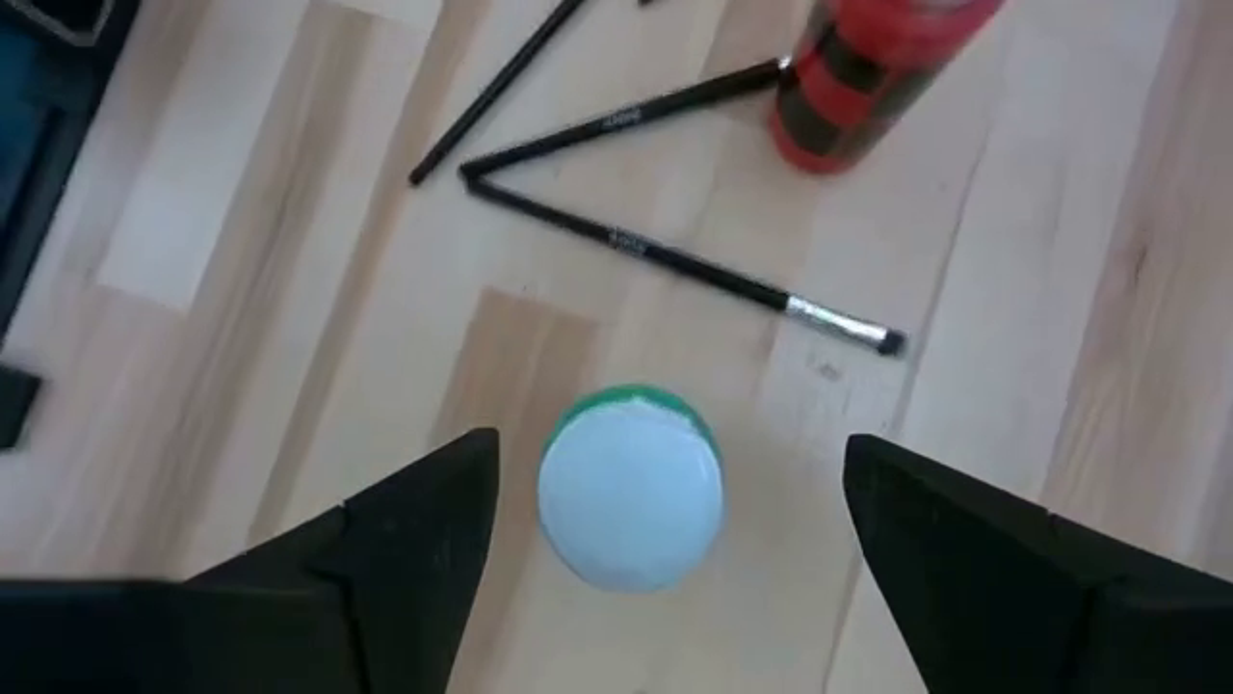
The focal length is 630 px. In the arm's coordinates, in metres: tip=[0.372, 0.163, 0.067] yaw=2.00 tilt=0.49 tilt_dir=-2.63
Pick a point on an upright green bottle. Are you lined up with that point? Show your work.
Upright green bottle: pixel (630, 484)
Where the gripper would land: (677, 456)
Error right in the picture ≈ -0.008 m
Error up in the picture ≈ -0.003 m
Picture right, in the arm's axes = (cos(yaw), sin(yaw)) = (cos(2.00), sin(2.00)) = (-0.416, 0.909)
Picture up, in the arm's axes = (-sin(yaw), cos(yaw)) = (-0.909, -0.416)
Move = error right · picture right + error up · picture up = -0.008 · (-0.416, 0.909) + (-0.003) · (-0.909, -0.416) = (0.006, -0.006) m
Goal = tip + move = (0.372, 0.163) + (0.006, -0.006) = (0.378, 0.157) m
Length of the move = √(0.006² + (-0.006)²) = 0.008 m
Lined up (within 0.02 m)? 0.008 < 0.02, so yes
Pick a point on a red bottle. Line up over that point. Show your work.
Red bottle: pixel (867, 78)
Where the gripper would land: (677, 456)
Error right in the picture ≈ 0.045 m
Error up in the picture ≈ 0.084 m
Picture right, in the arm's axes = (cos(yaw), sin(yaw)) = (cos(2.00), sin(2.00)) = (-0.416, 0.909)
Picture up, in the arm's axes = (-sin(yaw), cos(yaw)) = (-0.909, -0.416)
Move = error right · picture right + error up · picture up = 0.045 · (-0.416, 0.909) + 0.084 · (-0.909, -0.416) = (-0.095, 0.006) m
Goal = tip + move = (0.372, 0.163) + (-0.095, 0.006) = (0.277, 0.169) m
Length of the move = √((-0.095)² + 0.006²) = 0.095 m
Lined up already (within 0.02 m)? 0.095 ≥ 0.02, so no
